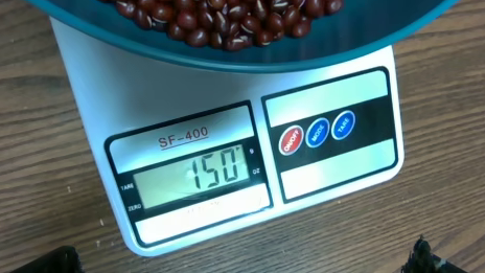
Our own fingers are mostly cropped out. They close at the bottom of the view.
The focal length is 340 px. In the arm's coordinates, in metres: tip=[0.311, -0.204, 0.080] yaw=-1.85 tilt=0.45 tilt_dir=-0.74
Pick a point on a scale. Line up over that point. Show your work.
Scale: at (228, 220)
Where the gripper would land: (215, 207)
Gap right in the picture ≈ 0.006 m
Gap up in the picture ≈ -0.008 m
Picture right, in the arm's axes = (cos(yaw), sin(yaw)) = (cos(-1.85), sin(-1.85)) = (-0.276, -0.961)
Picture up, in the arm's axes = (-sin(yaw), cos(yaw)) = (0.961, -0.276)
Move = gap right × picture right + gap up × picture up = 0.006 × (-0.276, -0.961) + (-0.008) × (0.961, -0.276) = (-0.009, -0.004) m
Target = tip + move = (0.311, -0.204) + (-0.009, -0.004) = (0.302, -0.208) m
Distance to move = √((-0.009)² + (-0.004)²) = 0.010 m
Lined up before the move (within 0.02 m)? 0.010 < 0.02, so yes
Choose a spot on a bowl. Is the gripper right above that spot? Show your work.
Bowl: at (415, 9)
Where the gripper would land: (215, 207)
Gap right in the picture ≈ 0.049 m
Gap up in the picture ≈ 0.073 m
Picture right, in the arm's axes = (cos(yaw), sin(yaw)) = (cos(-1.85), sin(-1.85)) = (-0.276, -0.961)
Picture up, in the arm's axes = (-sin(yaw), cos(yaw)) = (0.961, -0.276)
Move = gap right × picture right + gap up × picture up = 0.049 × (-0.276, -0.961) + 0.073 × (0.961, -0.276) = (0.057, -0.067) m
Target = tip + move = (0.311, -0.204) + (0.057, -0.067) = (0.368, -0.271) m
Distance to move = √(0.057² + (-0.067)²) = 0.088 m
Lined up (within 0.02 m)? 0.088 ≥ 0.02, so no
